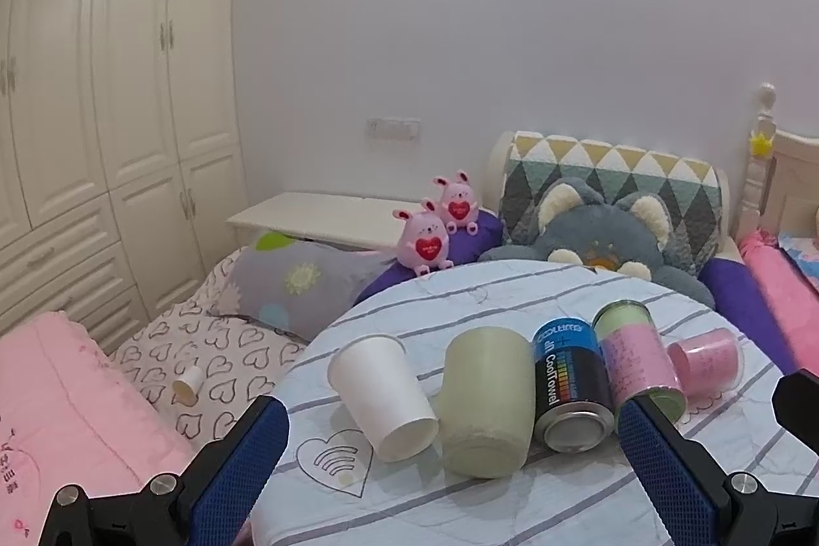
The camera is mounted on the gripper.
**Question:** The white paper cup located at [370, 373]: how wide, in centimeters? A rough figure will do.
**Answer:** 6 cm or so.

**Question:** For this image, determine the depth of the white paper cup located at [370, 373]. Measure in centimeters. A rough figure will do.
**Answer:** Its depth is about 30 cm.

